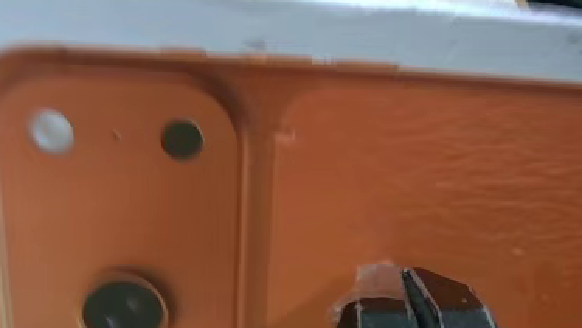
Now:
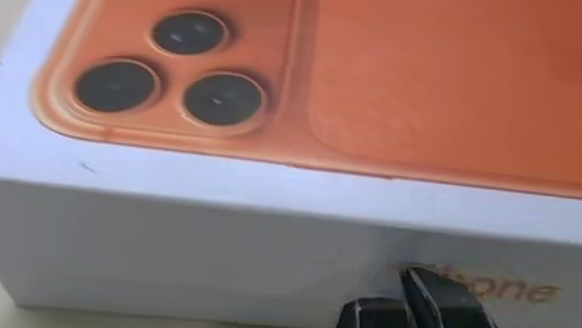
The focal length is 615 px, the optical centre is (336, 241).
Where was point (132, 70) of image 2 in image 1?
moved
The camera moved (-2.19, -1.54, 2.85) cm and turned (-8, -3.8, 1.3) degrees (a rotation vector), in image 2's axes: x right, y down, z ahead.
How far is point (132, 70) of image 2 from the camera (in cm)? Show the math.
Same point in image 1: it moved, so can't triangulate
Depth by eye ≈ 10.6 cm
